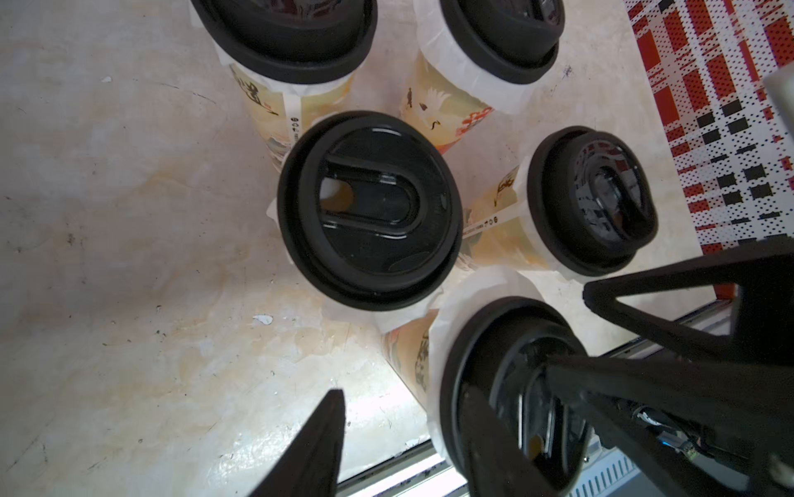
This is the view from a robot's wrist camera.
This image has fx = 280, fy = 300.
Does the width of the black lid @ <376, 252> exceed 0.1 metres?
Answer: no
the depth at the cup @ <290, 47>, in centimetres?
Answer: 12.5
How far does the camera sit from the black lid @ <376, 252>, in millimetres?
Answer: 116
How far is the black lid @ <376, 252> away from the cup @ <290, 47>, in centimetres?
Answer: 9.5
